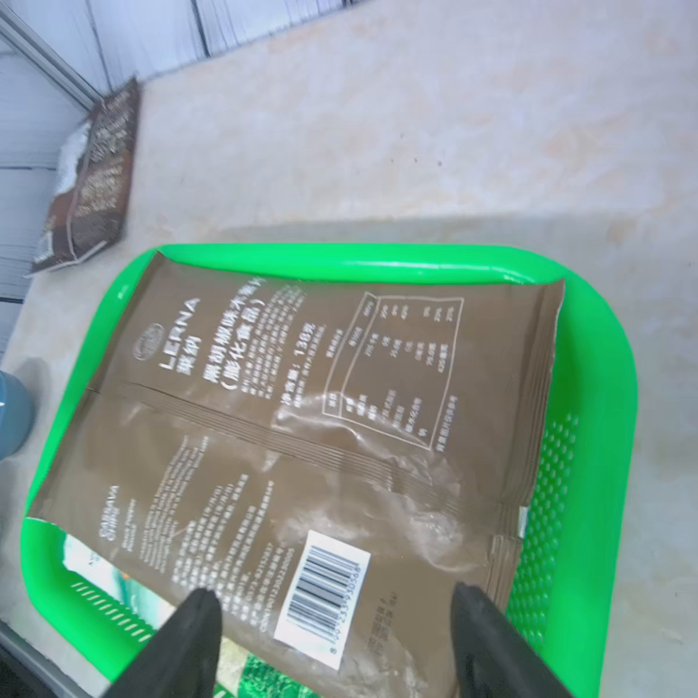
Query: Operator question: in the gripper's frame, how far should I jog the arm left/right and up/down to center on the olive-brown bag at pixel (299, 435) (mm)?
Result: 21mm left / 32mm down
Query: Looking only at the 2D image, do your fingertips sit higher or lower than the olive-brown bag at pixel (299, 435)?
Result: lower
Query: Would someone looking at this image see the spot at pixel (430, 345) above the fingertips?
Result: yes
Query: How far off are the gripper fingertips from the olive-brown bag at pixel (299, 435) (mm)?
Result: about 113mm
